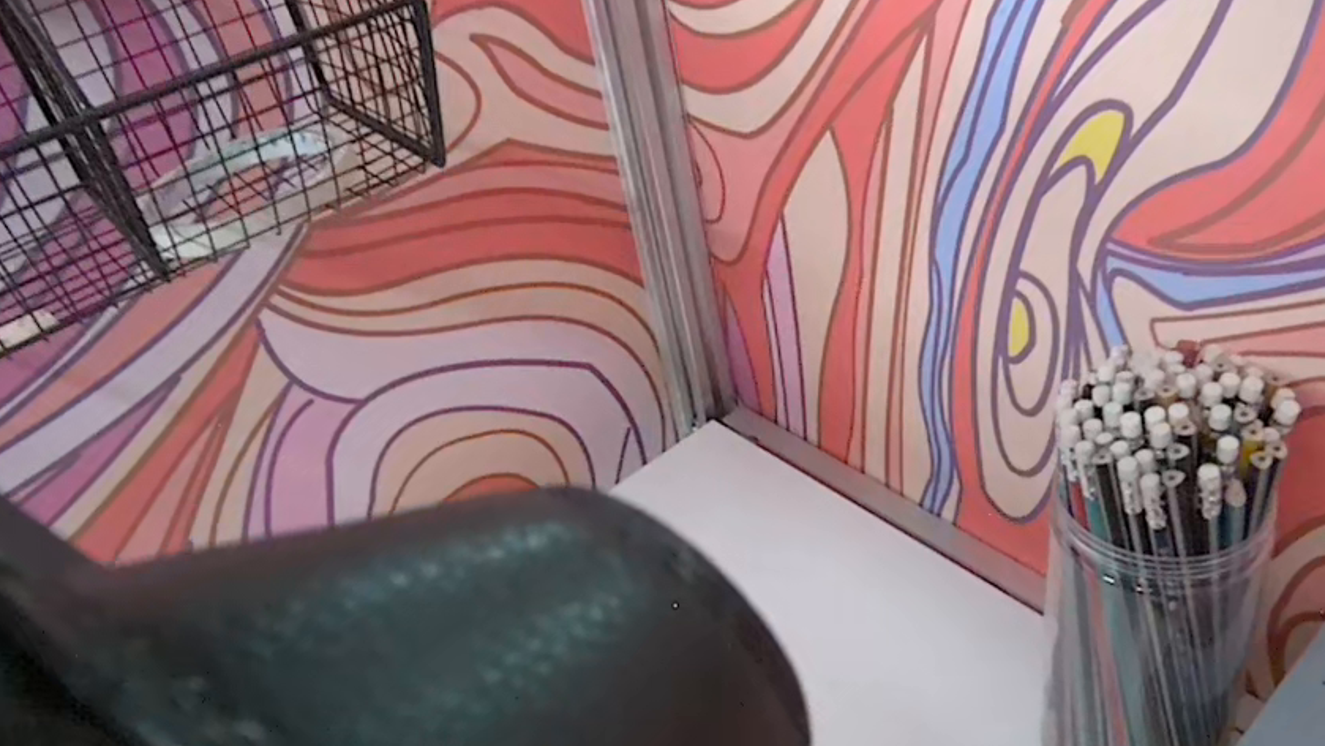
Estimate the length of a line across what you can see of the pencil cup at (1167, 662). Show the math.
True size ≈ 7.8 cm
Endpoints: (1050, 649), (1241, 671)
Size in the image = √((1241 − 1050)² + (671 − 649)²) = 192 px
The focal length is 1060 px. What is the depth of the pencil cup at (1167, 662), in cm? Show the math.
Distance from the camera = focal length × true size ÷ size in the image = 1060 × 7.8 ÷ 192 = 43.1 cm
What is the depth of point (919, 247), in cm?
57.6
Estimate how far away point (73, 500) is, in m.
0.552
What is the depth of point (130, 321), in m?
0.541
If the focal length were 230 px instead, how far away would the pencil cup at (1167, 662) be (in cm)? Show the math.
Distance from the camera = focal length × true size ÷ size in the image = 230 × 7.8 ÷ 192 = 9.3 cm
